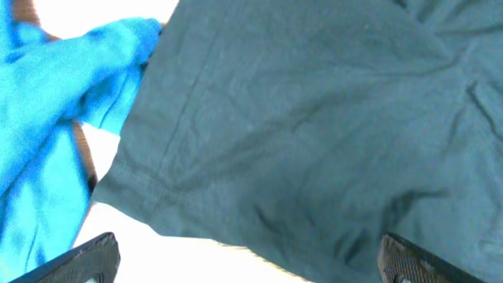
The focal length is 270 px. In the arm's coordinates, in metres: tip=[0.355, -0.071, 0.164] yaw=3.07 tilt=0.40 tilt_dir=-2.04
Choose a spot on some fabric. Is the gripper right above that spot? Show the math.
Fabric: at (61, 81)
Where the gripper would land: (220, 168)
Offset right in the picture ≈ -0.122 m
Offset up in the picture ≈ 0.074 m
Picture right, in the arm's axes = (cos(yaw), sin(yaw)) = (cos(3.07), sin(3.07)) = (-0.997, 0.072)
Picture up, in the arm's axes = (-sin(yaw), cos(yaw)) = (-0.072, -0.997)
Move = offset right · picture right + offset up · picture up = -0.122 · (-0.997, 0.072) + 0.074 · (-0.072, -0.997) = (0.116, -0.083) m
New position = tip + move = (0.355, -0.071) + (0.116, -0.083) = (0.471, -0.154) m
Distance to move = √(0.116² + (-0.083)²) = 0.143 m
Lined up (within 0.02 m)? 0.143 ≥ 0.02, so no
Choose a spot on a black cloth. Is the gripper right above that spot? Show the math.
Black cloth: at (319, 137)
Where the gripper would land: (220, 168)
Offset right in the picture ≈ 0.105 m
Offset up in the picture ≈ 0.032 m
Picture right, in the arm's axes = (cos(yaw), sin(yaw)) = (cos(3.07), sin(3.07)) = (-0.997, 0.072)
Picture up, in the arm's axes = (-sin(yaw), cos(yaw)) = (-0.072, -0.997)
Move = offset right · picture right + offset up · picture up = 0.105 · (-0.997, 0.072) + 0.032 · (-0.072, -0.997) = (-0.107, -0.024) m
New position = tip + move = (0.355, -0.071) + (-0.107, -0.024) = (0.248, -0.095) m
Distance to move = √((-0.107)² + (-0.024)²) = 0.110 m
Lined up (within 0.02 m)? 0.110 ≥ 0.02, so no
